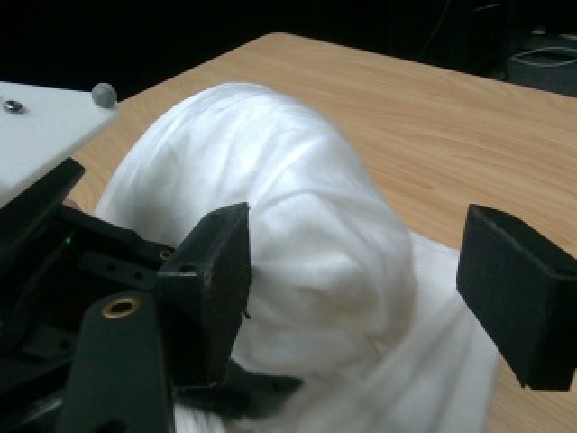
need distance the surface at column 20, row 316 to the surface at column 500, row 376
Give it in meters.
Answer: 0.199 m
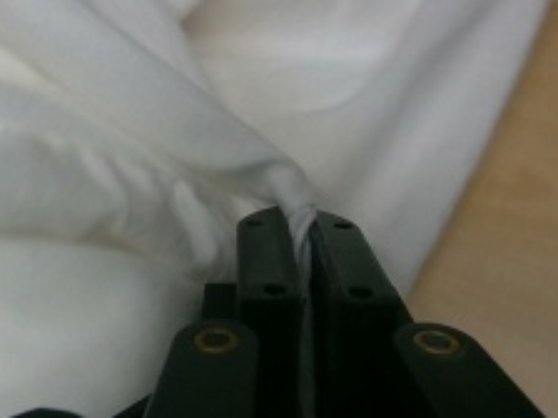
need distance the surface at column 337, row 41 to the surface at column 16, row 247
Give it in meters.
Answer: 0.092 m
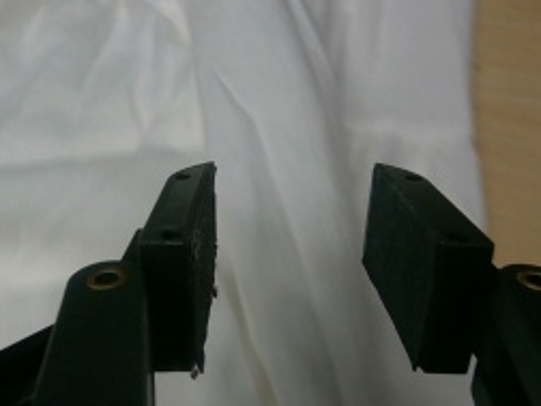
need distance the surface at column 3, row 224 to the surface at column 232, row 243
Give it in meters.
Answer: 0.105 m
